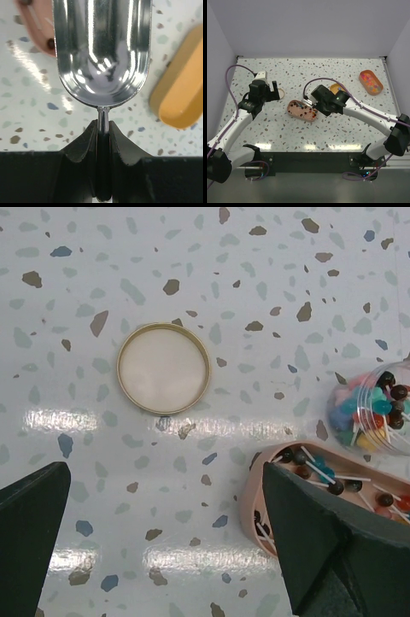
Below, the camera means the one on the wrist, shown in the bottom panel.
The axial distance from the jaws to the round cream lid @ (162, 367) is 0.16 m.
